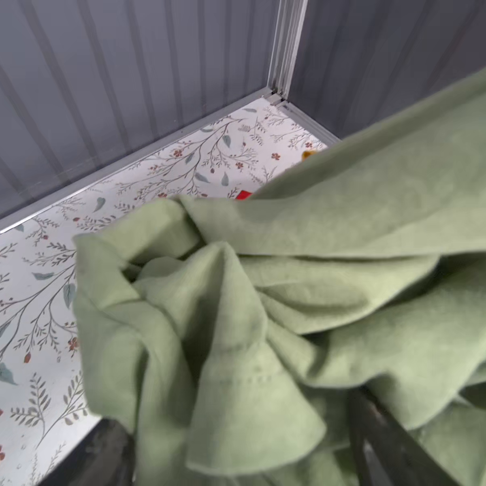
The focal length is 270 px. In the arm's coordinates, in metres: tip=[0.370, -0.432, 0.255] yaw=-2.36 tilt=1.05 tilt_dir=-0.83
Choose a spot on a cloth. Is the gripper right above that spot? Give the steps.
Cloth: at (333, 284)
Spot straight below the gripper: (242, 400)
Gap right in the image: about 0.023 m
Gap up in the image: about 0.024 m
Image right, in the arm's axes = (cos(yaw), sin(yaw)) = (cos(-2.36), sin(-2.36)) = (-0.710, -0.704)
Image up, in the arm's axes = (-sin(yaw), cos(yaw)) = (0.704, -0.710)
Move = gap right * image right + gap up * image up = 0.023 * (-0.710, -0.704) + 0.024 * (0.704, -0.710) = (0.001, -0.033) m
New position = tip + move = (0.370, -0.432) + (0.001, -0.033) = (0.371, -0.465) m
Distance to move = sqrt(0.001^2 + (-0.033)^2) = 0.033 m
Lined up (within 0.02 m)? 0.033 >= 0.02, so no
